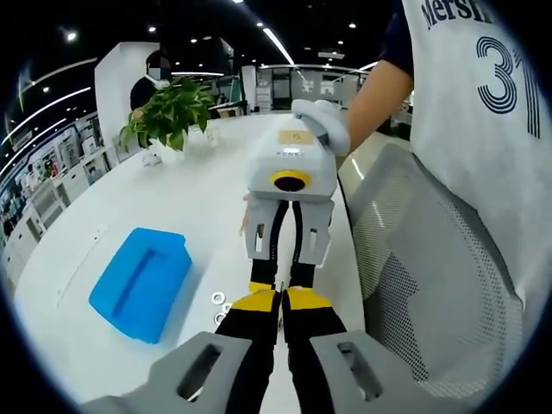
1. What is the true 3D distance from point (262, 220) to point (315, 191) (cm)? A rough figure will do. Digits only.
6
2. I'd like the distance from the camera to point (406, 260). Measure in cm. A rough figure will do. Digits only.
21
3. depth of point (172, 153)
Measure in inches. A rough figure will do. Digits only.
25
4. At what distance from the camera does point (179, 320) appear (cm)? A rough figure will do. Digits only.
18
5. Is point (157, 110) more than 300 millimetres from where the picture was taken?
yes
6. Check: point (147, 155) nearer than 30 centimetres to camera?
no
